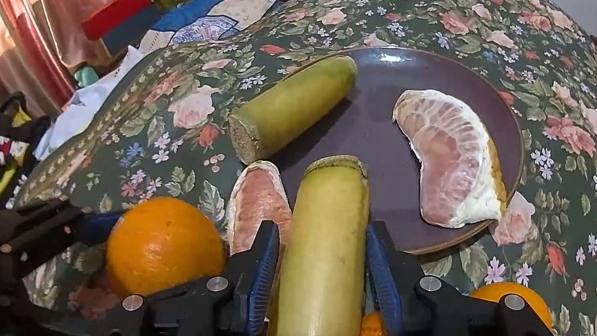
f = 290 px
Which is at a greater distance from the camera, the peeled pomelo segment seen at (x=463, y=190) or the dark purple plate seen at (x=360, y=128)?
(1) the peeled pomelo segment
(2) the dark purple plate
(2)
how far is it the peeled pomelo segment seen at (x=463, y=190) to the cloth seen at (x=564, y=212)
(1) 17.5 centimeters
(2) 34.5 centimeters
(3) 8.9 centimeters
(3)
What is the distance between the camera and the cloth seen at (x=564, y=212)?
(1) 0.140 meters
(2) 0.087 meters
(1)
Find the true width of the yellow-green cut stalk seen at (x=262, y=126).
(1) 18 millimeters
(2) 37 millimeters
(2)
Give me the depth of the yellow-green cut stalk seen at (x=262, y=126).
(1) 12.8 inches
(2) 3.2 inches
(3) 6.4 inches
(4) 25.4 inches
(3)
